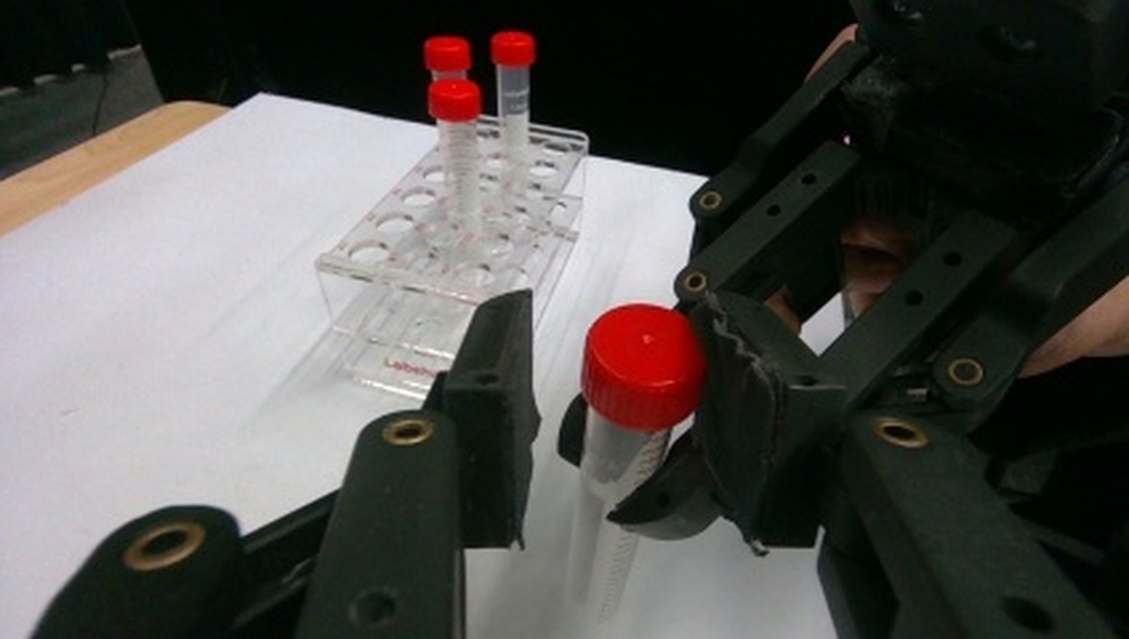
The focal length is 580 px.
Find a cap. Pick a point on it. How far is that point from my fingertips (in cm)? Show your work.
Where the fingertips would meet: pixel (613, 359), depth ≈ 11.4 cm
Cap: pixel (645, 360), depth ≈ 9.6 cm
Forward = object depth - fingertip depth = 9.6 - 11.4 = -1.8 cm
Right of the fingertips ≈ 0.4 cm
Down from the fingertips ≈ -0.1 cm
Total distance = √(forward² + right² + down²) = √((-1.8)² + 0.4² + (-0.1)²) = 1.8 cm
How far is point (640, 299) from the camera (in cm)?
34.1
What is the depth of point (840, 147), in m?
0.130
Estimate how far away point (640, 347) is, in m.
0.098
